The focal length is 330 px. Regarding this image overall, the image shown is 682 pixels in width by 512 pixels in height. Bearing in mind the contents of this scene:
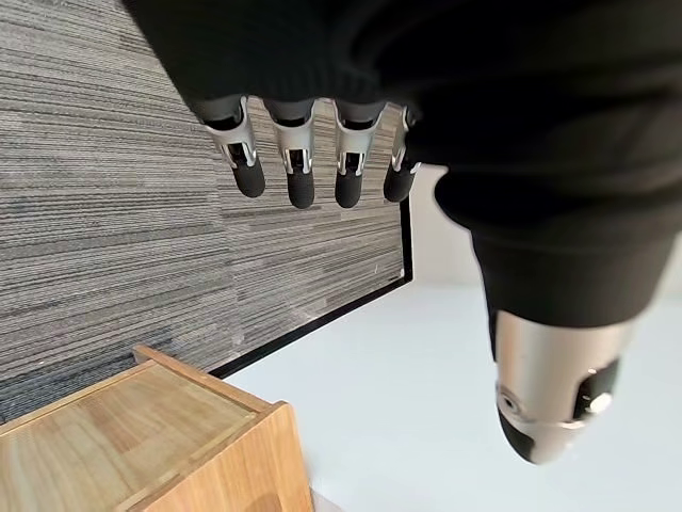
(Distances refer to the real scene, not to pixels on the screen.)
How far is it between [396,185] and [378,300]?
1.226m

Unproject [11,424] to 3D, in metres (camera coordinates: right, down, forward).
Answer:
(-0.486, 0.214, 0.476)

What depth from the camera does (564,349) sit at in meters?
0.063

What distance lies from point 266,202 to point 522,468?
861 millimetres

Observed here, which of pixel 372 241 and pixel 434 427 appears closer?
pixel 434 427

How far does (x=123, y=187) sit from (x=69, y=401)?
41.3 centimetres

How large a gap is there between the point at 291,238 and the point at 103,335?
0.559 metres

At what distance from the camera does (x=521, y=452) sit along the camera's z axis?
86mm

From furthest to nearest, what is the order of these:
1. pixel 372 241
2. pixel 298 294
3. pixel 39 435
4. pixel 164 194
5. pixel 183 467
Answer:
1. pixel 372 241
2. pixel 298 294
3. pixel 164 194
4. pixel 39 435
5. pixel 183 467

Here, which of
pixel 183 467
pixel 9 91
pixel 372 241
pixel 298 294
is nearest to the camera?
pixel 183 467

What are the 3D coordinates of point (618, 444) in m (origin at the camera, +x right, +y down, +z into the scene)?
(0.362, 0.226, 0.446)

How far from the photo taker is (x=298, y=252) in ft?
3.621

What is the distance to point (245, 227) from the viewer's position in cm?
93.3

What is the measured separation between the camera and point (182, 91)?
0.081m

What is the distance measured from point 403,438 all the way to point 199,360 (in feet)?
1.838

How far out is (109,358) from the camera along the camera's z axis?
0.683 meters

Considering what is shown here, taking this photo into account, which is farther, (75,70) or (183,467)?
(75,70)

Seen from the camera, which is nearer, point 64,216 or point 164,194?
point 64,216

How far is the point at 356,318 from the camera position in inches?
45.73

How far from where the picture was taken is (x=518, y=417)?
0.255 ft

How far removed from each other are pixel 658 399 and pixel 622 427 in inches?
4.33

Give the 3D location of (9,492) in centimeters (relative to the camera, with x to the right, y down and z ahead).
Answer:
(-35.3, 22.6, 33.9)

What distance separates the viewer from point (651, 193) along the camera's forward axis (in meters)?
0.047
